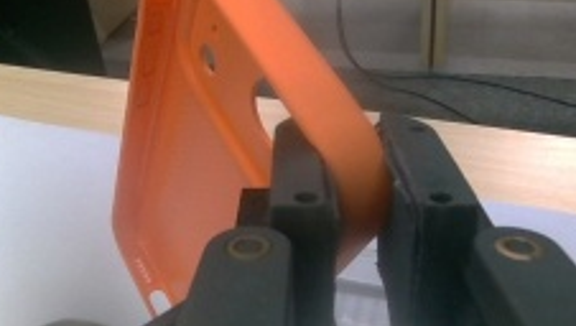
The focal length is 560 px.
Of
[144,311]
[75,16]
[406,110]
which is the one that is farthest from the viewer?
[406,110]

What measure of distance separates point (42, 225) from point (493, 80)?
1.475 m

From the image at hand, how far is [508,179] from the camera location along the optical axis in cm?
41.6

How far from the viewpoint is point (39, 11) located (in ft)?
4.791

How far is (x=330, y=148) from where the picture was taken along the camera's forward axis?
9.0 cm

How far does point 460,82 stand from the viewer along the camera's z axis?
163.6 centimetres

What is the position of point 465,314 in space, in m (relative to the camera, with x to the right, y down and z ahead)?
(0.024, 0.020, 0.075)

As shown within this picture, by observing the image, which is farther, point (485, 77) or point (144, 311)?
point (485, 77)

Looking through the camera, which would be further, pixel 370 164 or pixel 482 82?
pixel 482 82

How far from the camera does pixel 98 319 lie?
1.145ft

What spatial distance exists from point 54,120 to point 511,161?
0.421 metres

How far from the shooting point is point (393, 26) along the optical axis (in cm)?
168.1

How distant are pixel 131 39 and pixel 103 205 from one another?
5.572ft

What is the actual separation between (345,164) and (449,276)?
25 mm

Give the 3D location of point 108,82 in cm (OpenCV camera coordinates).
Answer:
(-18.9, -8.5, 58.3)

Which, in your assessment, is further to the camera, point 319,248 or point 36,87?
point 36,87

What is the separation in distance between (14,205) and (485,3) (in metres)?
1.545

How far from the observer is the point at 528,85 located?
158.3cm

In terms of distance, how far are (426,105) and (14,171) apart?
1.295m

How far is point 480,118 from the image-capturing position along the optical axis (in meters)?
1.514

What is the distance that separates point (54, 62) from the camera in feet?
5.224

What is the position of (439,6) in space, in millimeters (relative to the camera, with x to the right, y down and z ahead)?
(416, -430, 1479)

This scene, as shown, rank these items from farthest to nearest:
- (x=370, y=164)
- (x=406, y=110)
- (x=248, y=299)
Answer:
(x=406, y=110) → (x=370, y=164) → (x=248, y=299)
